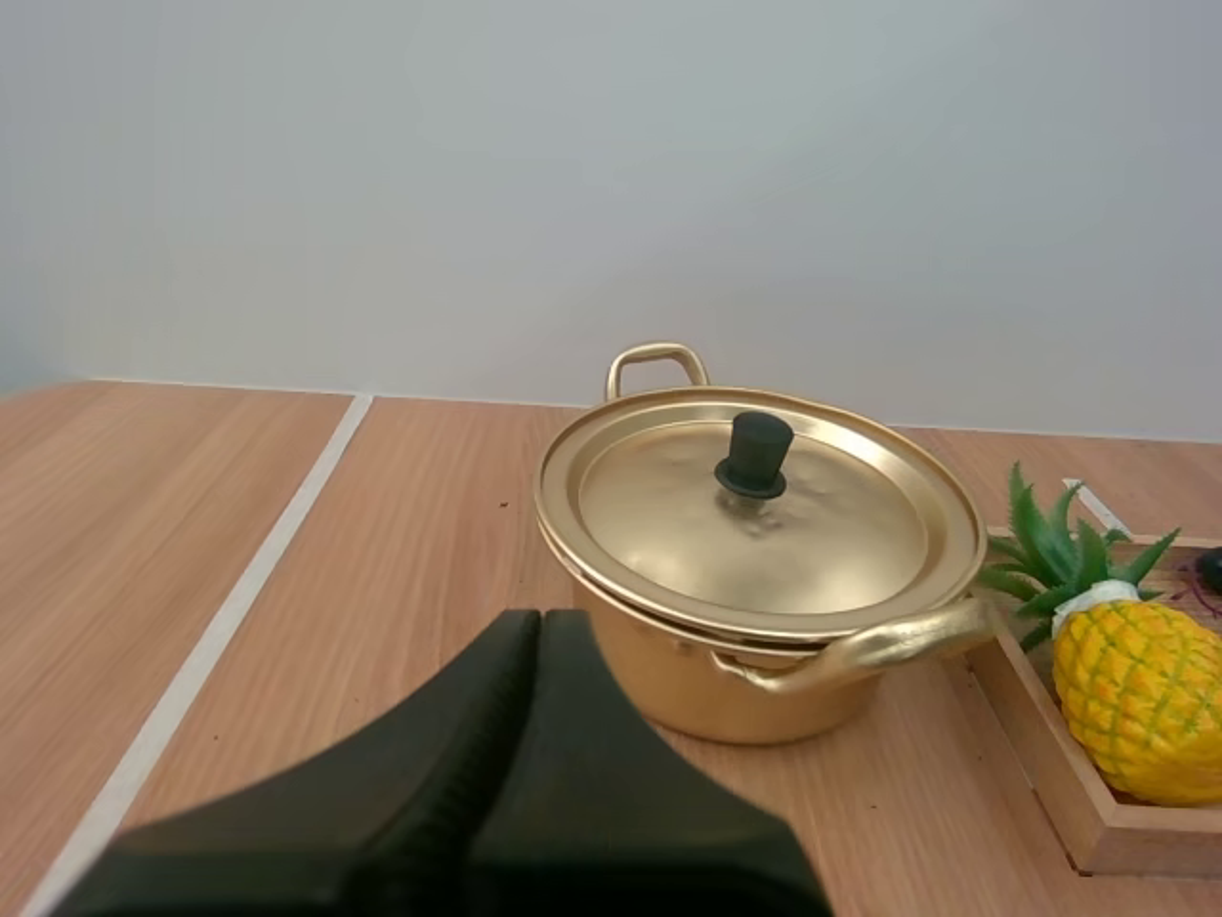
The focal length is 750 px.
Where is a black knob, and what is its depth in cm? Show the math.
Position in the image: (755, 455)
Edge pixels: (742, 497), (773, 415)
Size in the image = sqrt((773 - 742)^2 + (497 - 415)^2) = 88 px
Physical size: about 3.3 cm
Depth = focal length * physical size / size in the image = 750 * 3.3 / 88 = 28.1 cm
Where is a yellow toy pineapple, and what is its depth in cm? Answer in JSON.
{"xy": [1135, 677], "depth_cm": 23.6}
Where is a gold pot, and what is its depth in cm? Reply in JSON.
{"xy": [766, 658], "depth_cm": 22.0}
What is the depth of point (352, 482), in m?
0.41
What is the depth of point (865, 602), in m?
0.24
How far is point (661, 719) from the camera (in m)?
0.27
